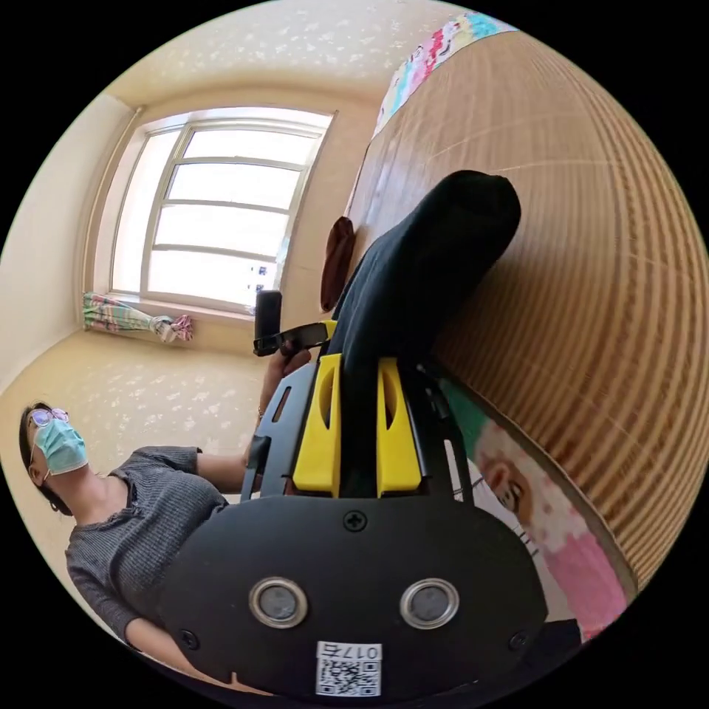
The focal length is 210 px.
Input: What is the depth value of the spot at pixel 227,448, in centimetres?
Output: 79.1 cm.
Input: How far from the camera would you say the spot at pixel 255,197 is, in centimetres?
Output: 118.4 cm.
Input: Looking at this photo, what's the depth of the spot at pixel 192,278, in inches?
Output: 53.3 in.
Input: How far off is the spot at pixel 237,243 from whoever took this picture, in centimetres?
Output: 131.9 cm.
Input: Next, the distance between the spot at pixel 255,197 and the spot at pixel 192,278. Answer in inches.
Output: 33.6 in.
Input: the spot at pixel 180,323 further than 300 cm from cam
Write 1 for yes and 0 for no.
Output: 0
